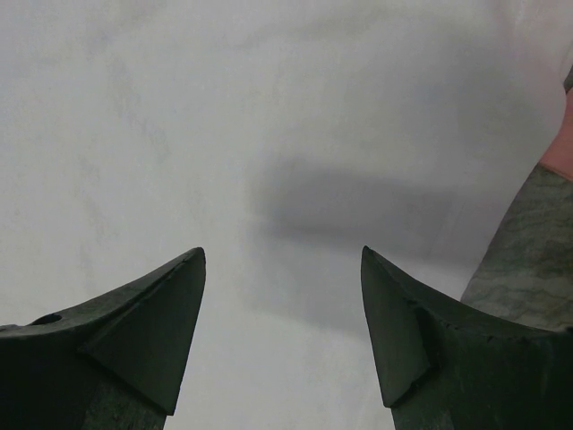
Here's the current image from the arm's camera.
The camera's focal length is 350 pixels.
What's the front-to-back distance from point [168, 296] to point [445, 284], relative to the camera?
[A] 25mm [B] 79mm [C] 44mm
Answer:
B
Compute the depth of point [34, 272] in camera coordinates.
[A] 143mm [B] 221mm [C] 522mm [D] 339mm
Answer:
B
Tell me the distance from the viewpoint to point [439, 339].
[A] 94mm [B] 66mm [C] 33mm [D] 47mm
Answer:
B
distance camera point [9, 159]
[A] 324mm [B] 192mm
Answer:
B
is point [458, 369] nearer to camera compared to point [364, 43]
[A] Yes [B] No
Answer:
A
